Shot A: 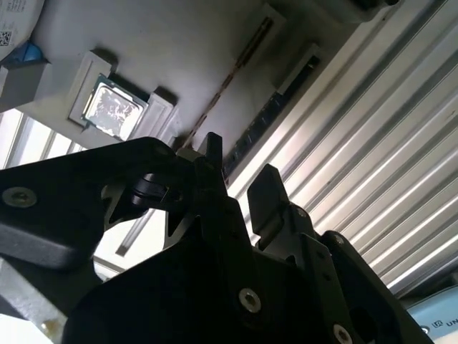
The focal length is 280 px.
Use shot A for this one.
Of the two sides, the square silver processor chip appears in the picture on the left.
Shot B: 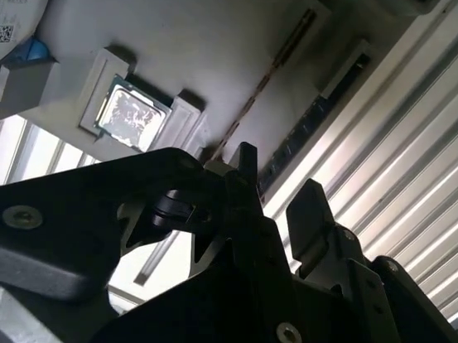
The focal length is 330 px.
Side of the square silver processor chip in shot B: left.
